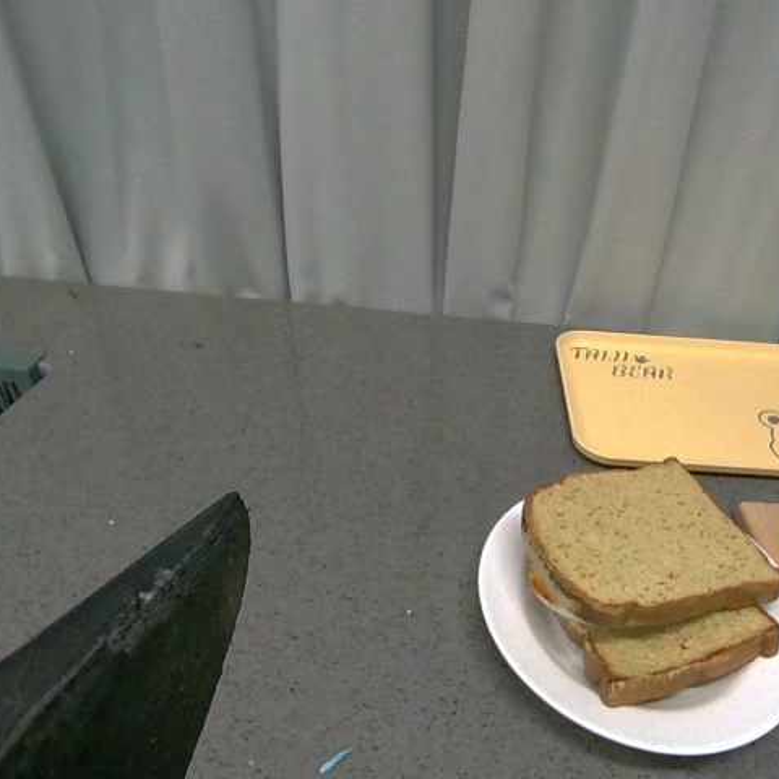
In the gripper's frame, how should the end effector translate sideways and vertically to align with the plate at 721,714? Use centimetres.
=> right 13.2; down 25.1
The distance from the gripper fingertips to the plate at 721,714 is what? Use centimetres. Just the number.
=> 31.3
